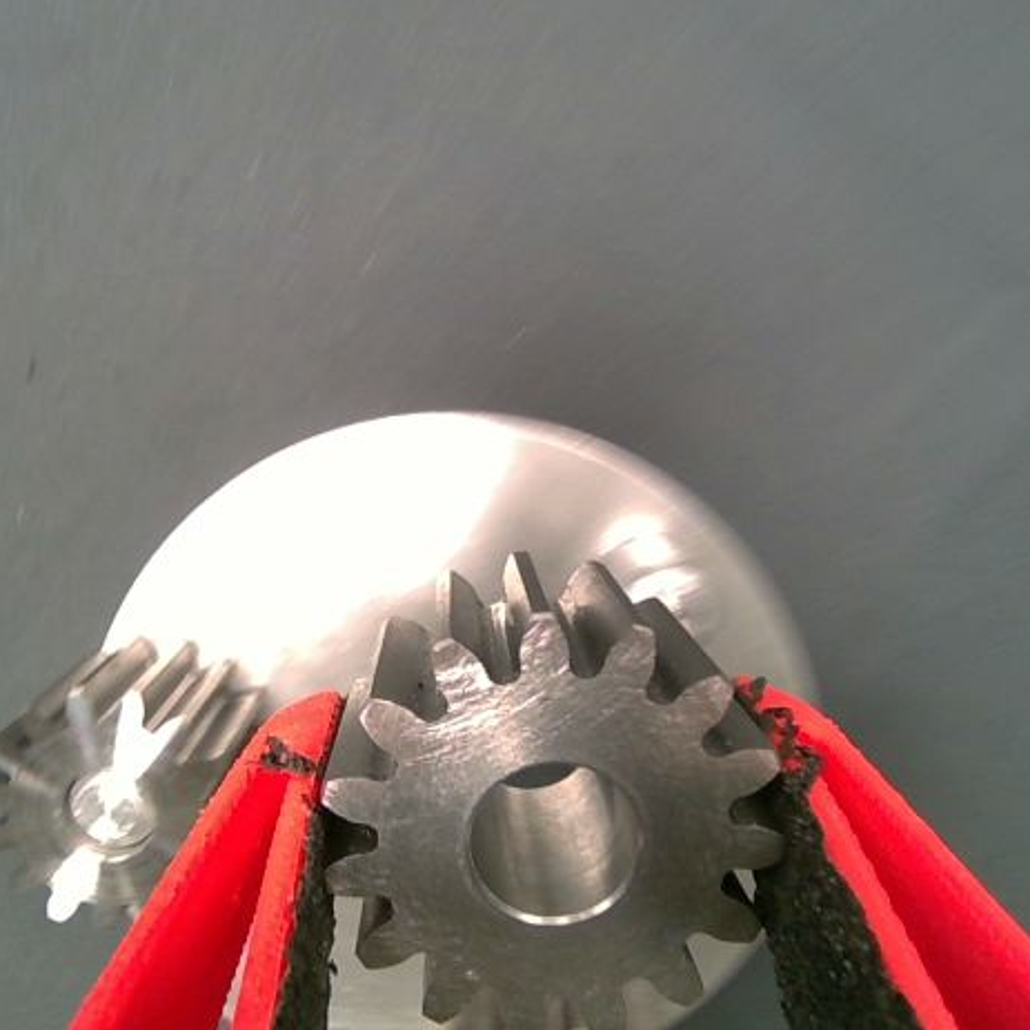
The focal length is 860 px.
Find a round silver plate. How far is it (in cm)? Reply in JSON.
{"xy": [283, 575], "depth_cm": 14.7}
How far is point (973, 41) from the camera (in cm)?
13.7
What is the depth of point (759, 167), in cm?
14.1
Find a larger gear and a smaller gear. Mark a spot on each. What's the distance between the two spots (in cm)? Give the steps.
Larger gear: at (539, 884), depth: about 8.0 cm
Smaller gear: at (110, 764), depth: about 12.8 cm
Offset across the image: about 6.1 cm
Depth offset = 12.8 - 8.0 = 4.8 cm
Distance = sqrt(offset across the image^2 + depth offset^2) = sqrt(6.1^2 + 4.8^2) = 7.8 cm
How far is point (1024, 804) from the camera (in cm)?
16.7
